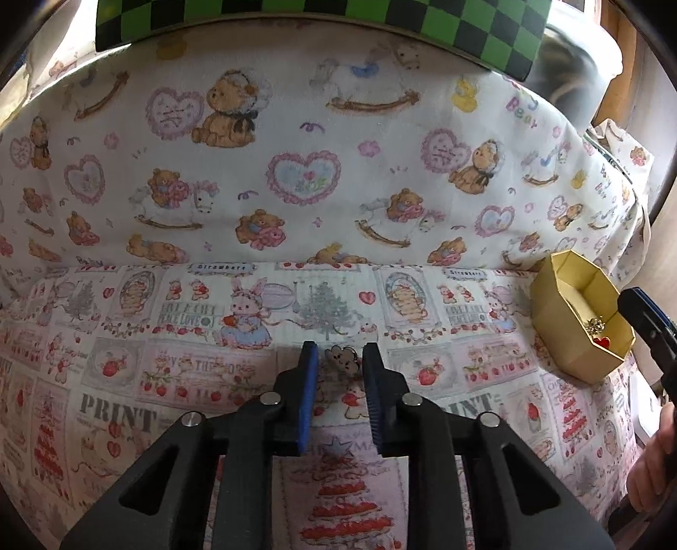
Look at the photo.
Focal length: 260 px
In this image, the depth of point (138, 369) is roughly 99 mm.
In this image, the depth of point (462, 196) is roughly 138 mm.
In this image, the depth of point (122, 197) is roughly 102 mm.
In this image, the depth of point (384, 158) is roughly 117 mm.
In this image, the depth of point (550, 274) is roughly 160 mm.
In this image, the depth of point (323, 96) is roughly 88 mm.
